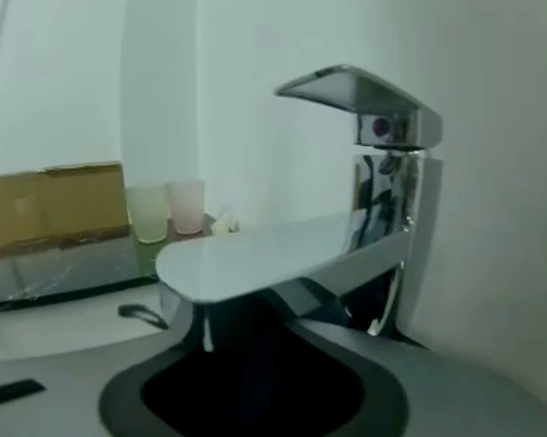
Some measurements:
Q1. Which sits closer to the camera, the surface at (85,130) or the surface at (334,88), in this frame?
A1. The surface at (334,88), it seems.

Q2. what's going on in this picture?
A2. it's a close-up of a shiny chrome faucet with a wide flat spout against a pale wall, with some household things on a ledge to the left.

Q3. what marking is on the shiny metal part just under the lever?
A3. a dark, purplish round dot

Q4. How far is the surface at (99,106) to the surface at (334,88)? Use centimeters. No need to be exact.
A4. Estimated: 95 centimeters.

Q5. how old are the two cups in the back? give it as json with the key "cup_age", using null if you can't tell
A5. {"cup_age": null}

